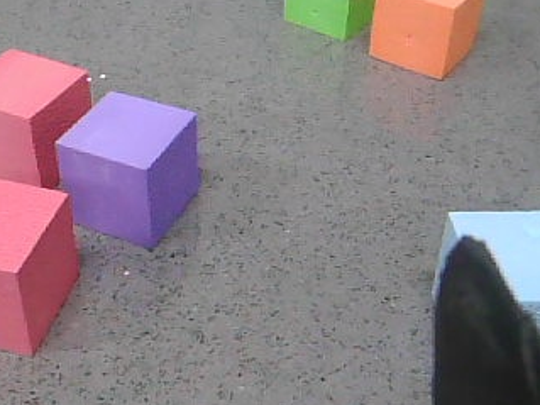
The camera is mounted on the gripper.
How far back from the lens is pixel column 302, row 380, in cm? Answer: 41.7 cm
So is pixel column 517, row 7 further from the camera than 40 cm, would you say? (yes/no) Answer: Yes
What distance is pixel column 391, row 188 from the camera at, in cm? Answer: 53.3 cm
